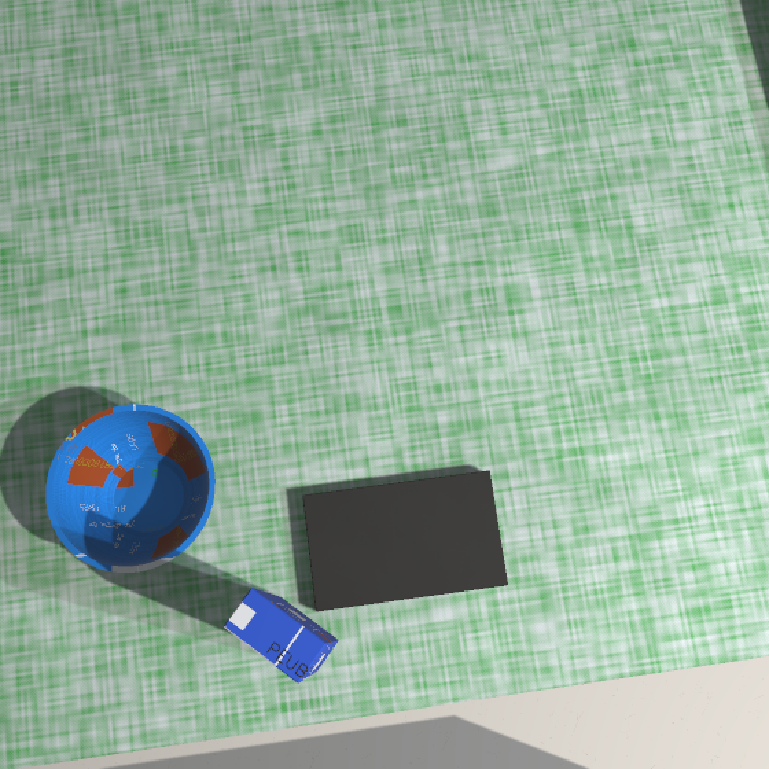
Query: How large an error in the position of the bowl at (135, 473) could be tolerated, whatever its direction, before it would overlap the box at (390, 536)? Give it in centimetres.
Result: Approx. 7.6 cm
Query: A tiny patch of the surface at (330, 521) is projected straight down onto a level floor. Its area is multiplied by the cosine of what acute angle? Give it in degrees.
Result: Approx. 0 degrees
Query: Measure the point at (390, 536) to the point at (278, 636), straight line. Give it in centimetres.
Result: Approx. 20.7 cm
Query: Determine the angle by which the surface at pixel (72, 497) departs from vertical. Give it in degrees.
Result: Approx. 26 degrees
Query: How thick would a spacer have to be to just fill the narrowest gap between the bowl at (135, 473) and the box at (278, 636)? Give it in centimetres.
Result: Approx. 7.5 cm
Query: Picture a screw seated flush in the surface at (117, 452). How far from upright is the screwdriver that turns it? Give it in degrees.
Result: Approx. 56 degrees
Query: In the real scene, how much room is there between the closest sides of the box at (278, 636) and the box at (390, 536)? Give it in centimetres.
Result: Approx. 0.8 cm
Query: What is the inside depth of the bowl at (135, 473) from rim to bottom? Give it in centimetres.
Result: Approx. 6.3 cm
